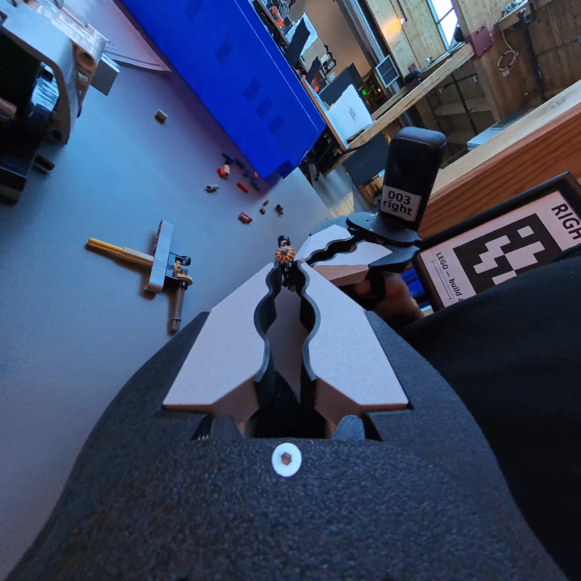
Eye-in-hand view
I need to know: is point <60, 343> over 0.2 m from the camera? No
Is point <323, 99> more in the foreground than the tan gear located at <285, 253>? No
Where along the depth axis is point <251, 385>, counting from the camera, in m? 0.069 m
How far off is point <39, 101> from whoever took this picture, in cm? 11.4 cm
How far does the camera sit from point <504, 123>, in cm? 405.5 cm
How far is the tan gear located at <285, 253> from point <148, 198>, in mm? 116 mm
